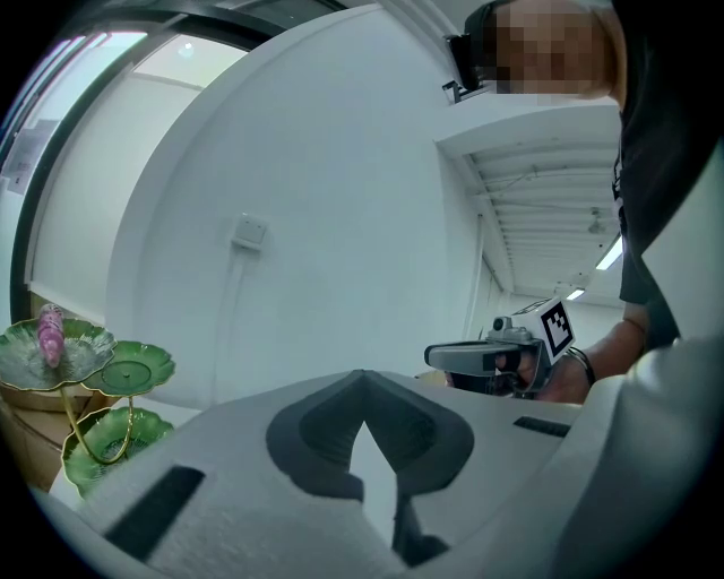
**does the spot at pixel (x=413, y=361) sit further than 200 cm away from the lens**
Nope

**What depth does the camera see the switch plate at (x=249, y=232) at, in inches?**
Roughly 16.2 in

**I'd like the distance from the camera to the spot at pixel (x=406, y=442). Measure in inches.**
Roughly 2.5 in

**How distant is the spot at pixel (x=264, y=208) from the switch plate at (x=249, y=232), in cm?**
Roughly 9.2 cm

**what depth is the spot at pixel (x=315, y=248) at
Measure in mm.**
Roughly 563 mm

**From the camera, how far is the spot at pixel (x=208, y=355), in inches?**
Roughly 14.8 in

